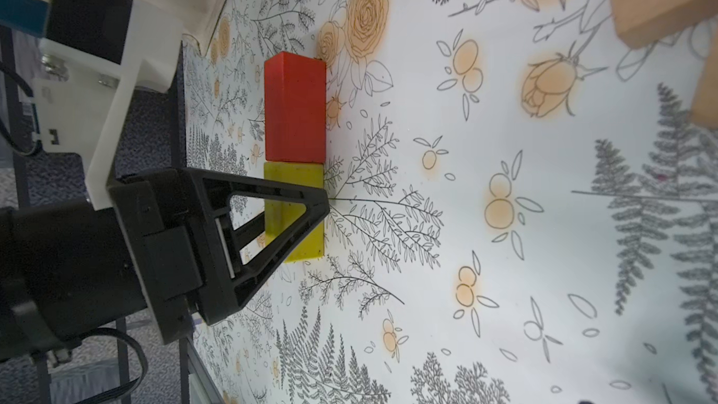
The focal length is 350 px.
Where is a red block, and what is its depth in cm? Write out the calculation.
Position in the image: (294, 74)
Opposite edges: (264, 108), (324, 107)
Size in pixels = sqrt((324 - 264)^2 + (108 - 107)^2) = 60 px
Physical size: about 3.7 cm
Depth = focal length * physical size / size in pixels = 350 * 3.7 / 60 = 21.6 cm
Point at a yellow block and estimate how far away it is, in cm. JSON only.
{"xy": [304, 174], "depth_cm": 22.0}
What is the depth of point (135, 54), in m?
0.155
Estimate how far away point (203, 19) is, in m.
0.391
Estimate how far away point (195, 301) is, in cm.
15.8
